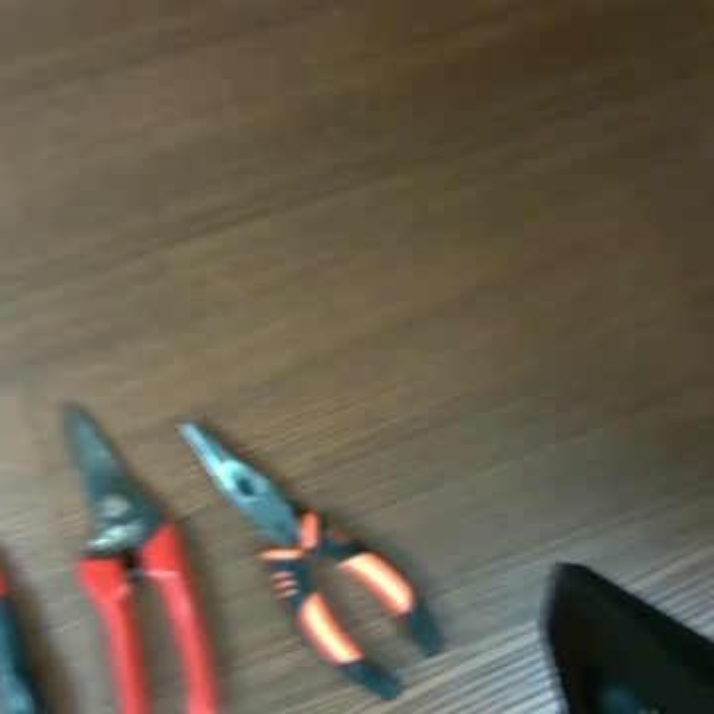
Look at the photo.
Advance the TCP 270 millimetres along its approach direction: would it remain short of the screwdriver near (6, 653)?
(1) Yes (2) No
(2) No
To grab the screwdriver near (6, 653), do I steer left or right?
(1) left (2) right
(1) left
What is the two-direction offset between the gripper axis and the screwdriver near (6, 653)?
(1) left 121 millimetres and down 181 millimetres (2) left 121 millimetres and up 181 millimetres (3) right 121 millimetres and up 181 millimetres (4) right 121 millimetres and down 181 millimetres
(1) left 121 millimetres and down 181 millimetres
